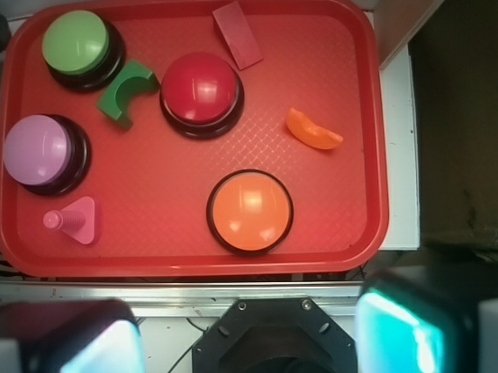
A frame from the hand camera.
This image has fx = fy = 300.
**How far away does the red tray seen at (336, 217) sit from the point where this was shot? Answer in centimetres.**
31.7 centimetres.

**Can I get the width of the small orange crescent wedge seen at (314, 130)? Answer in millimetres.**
24 millimetres.

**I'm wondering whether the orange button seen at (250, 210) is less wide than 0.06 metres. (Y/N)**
N.

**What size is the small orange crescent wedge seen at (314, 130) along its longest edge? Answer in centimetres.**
6.0 centimetres.

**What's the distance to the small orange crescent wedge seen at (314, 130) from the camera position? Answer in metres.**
0.300 metres.

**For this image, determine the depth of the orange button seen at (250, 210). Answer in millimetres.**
280 millimetres.

